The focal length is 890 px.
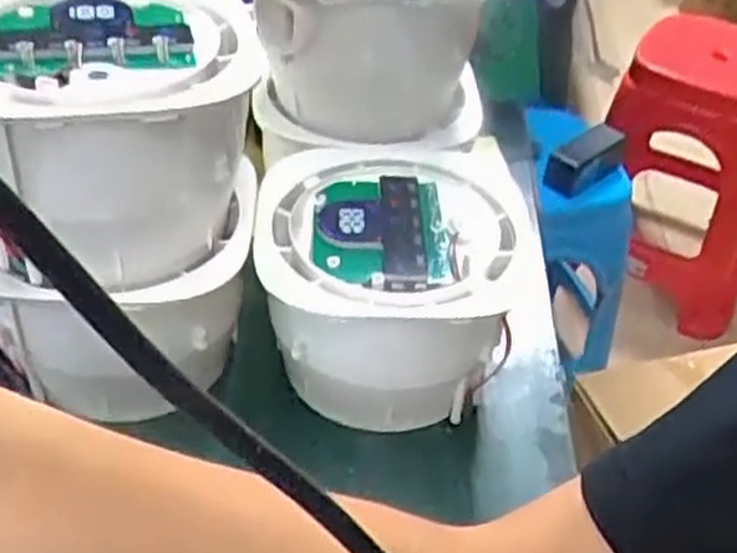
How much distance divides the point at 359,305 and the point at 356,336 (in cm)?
1.5

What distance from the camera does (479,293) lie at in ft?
1.376

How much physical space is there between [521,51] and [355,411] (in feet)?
1.245

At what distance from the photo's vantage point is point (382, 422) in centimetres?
46.3

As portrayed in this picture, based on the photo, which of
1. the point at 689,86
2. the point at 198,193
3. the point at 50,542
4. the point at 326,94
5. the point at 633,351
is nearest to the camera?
the point at 50,542

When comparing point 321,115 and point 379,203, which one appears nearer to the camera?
point 379,203

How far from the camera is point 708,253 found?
5.335ft

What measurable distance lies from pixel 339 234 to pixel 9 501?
0.254m

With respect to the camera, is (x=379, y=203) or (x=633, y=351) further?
(x=633, y=351)

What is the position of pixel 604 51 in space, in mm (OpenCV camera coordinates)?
(668, -636, 2505)

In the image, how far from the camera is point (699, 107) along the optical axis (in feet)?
4.984

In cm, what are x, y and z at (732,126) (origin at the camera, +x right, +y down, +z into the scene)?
(62.3, -25.7, 151.0)

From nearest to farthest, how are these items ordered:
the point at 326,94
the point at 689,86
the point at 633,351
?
the point at 326,94 < the point at 689,86 < the point at 633,351

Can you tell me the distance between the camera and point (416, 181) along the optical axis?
0.480m

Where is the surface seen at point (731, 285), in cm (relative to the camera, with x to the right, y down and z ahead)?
(68.9, 1.8, 167.4)

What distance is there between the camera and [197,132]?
365 mm

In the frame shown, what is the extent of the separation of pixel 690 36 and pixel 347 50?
1311 millimetres

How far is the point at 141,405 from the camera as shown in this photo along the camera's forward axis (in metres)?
0.459

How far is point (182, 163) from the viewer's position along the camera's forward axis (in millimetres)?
376

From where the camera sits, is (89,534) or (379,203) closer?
(89,534)

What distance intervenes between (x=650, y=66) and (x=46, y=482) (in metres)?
1.548

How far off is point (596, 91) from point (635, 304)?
1.175 m

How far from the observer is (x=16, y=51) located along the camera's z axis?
36.0 cm
